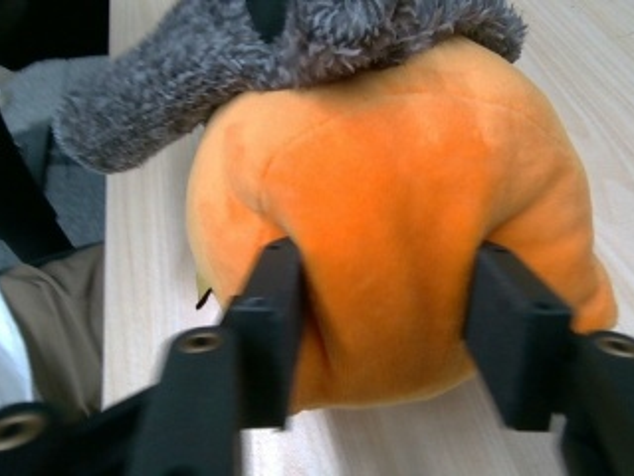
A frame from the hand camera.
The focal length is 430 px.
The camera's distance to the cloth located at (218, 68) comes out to 0.116 m.
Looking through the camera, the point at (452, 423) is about 0.158 m away.
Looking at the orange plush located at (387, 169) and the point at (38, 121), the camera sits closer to the orange plush located at (387, 169).
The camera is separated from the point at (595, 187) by 0.204 m.
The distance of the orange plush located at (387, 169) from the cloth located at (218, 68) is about 0.061 m.
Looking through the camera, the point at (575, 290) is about 0.092 m away.
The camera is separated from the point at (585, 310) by 0.093 m.
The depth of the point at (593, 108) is 0.232 m.
